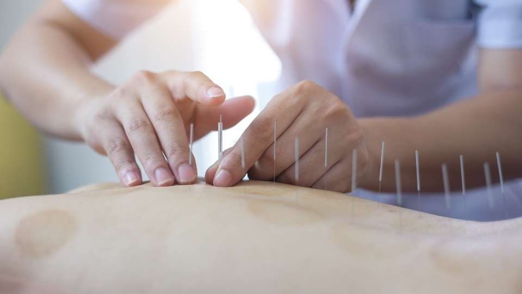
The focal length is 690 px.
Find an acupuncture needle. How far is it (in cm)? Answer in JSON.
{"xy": [463, 181], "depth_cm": 51.0}
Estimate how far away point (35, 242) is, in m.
0.38
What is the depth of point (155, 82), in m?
0.53
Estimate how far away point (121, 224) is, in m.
0.38
